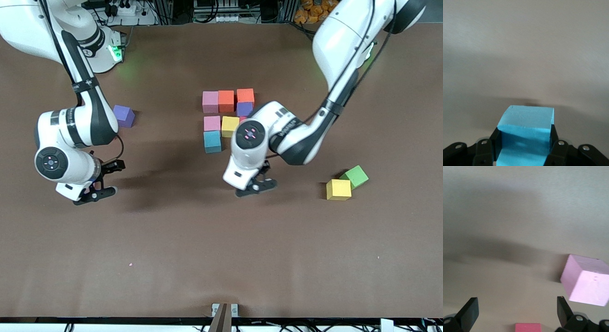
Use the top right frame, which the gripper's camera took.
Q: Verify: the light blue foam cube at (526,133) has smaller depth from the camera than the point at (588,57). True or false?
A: true
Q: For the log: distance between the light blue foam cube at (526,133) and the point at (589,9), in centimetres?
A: 20.2 centimetres
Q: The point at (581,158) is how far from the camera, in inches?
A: 3.9 inches
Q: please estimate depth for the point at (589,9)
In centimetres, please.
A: 20.1 centimetres
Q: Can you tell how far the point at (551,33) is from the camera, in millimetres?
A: 212 millimetres
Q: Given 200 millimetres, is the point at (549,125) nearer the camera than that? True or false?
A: true
